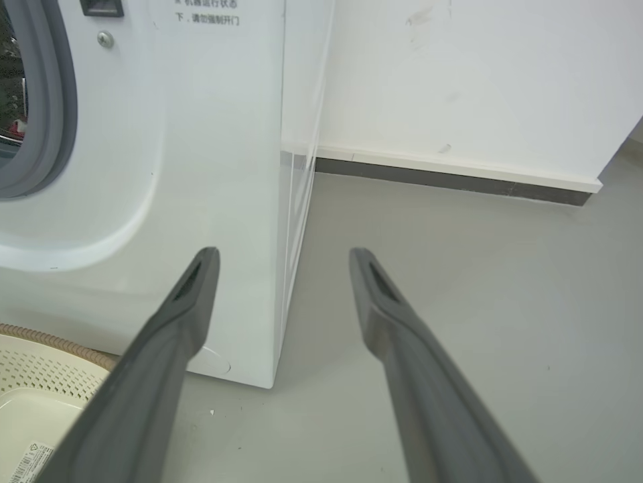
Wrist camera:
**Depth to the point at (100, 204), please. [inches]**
10.2 inches.

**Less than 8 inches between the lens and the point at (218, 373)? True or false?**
False.

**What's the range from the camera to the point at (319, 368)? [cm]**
52.4 centimeters.

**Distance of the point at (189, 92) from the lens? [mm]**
165 millimeters.

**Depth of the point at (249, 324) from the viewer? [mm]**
333 millimeters.

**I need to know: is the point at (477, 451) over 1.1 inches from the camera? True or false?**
True.

